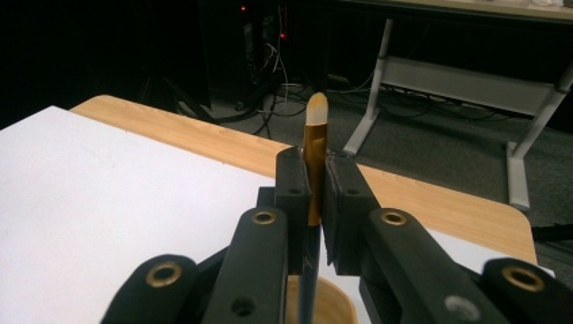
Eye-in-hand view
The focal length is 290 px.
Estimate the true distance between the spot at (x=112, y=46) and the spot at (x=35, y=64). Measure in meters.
The spot at (x=112, y=46) and the spot at (x=35, y=64) are 0.33 metres apart.
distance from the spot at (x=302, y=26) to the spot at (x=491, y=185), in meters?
The vector from the spot at (x=302, y=26) to the spot at (x=491, y=185) has a length of 1.33 metres.
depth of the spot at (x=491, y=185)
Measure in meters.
The picture puts the spot at (x=491, y=185) at a depth of 1.36 metres.
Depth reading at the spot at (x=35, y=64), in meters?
The camera sees the spot at (x=35, y=64) at a depth of 1.07 metres.
